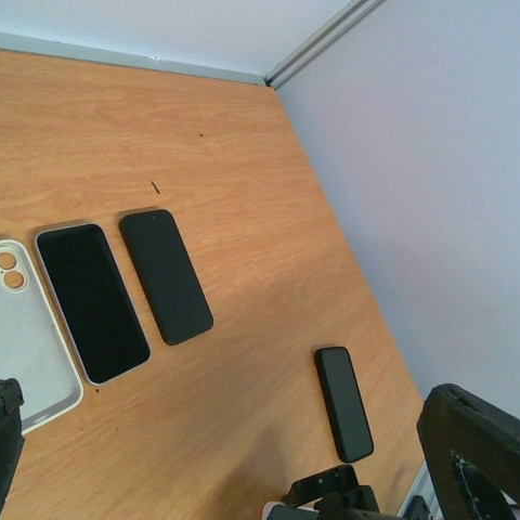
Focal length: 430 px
- What's the fingertip-to-target distance if the target is the black phone at <95, 306>?
- 0.316 metres
- how much further does the gripper need to advance to be level with the phone case at <1, 324>
- 0.203 metres
- Give me the side offset to the phone case at <1, 324>, measured from the fingertips.
- Left: 0.176 metres
